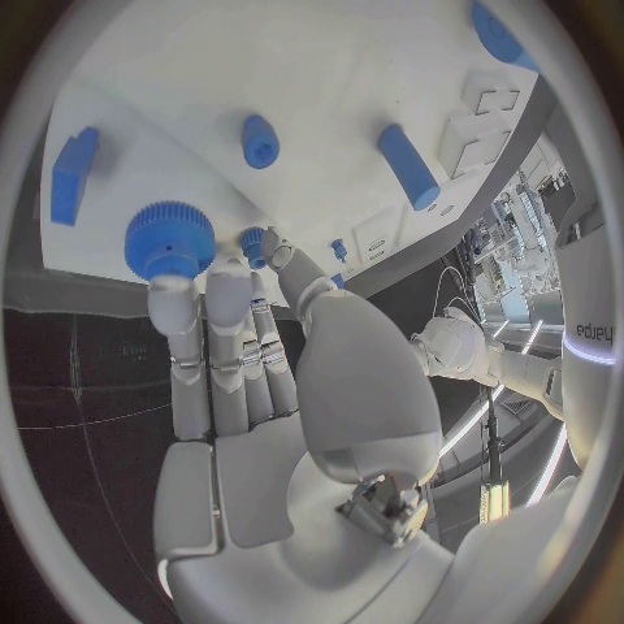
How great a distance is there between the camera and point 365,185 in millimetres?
106

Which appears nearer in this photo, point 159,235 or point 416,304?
point 159,235

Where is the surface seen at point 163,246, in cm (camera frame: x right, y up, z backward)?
(-8.0, 3.0, -7.6)

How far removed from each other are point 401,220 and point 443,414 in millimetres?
1446

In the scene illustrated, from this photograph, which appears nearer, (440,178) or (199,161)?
(199,161)

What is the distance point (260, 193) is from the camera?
84 millimetres

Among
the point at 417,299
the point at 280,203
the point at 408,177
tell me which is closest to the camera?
the point at 408,177

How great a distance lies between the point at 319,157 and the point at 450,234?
46.6 centimetres

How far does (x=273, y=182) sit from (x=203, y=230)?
0.160 feet

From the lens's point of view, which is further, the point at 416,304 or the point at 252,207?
the point at 416,304

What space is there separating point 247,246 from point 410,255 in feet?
1.293

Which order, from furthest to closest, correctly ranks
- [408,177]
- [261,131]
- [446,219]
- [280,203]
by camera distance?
[446,219]
[280,203]
[408,177]
[261,131]

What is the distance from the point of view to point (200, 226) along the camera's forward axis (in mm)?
88

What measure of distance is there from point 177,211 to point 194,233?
0.015 metres

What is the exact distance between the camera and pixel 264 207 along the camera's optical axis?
0.095 metres

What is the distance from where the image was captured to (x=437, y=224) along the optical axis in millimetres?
238

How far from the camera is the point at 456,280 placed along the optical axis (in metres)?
0.609

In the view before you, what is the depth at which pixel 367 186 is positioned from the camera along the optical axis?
4.26 inches

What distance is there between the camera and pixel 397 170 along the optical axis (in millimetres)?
72

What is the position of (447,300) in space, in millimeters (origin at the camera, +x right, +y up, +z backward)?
(675, 43, -674)

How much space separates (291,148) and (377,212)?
0.424ft

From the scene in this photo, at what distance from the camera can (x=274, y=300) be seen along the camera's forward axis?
0.291 meters

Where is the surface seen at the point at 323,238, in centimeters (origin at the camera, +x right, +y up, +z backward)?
(1.8, 6.2, -17.6)
